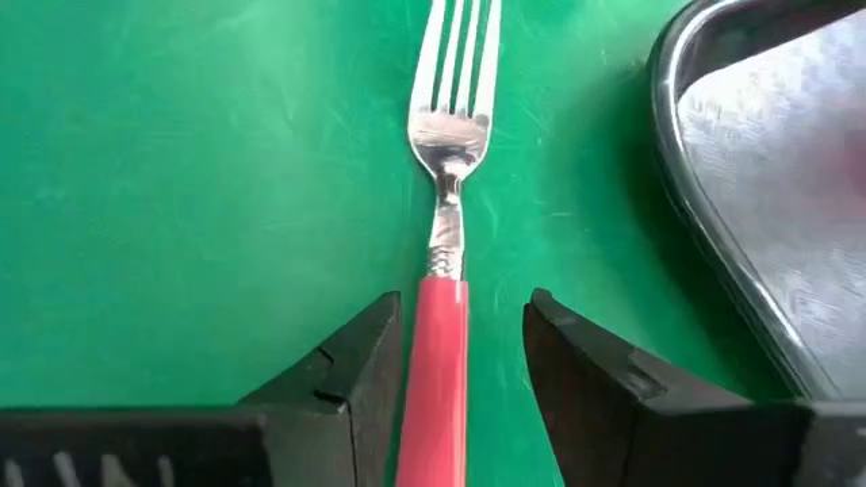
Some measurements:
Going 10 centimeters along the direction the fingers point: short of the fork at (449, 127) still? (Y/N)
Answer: N
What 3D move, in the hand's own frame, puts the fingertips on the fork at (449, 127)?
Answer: 0.4 centimeters to the left; 4.0 centimeters up; 4.8 centimeters forward
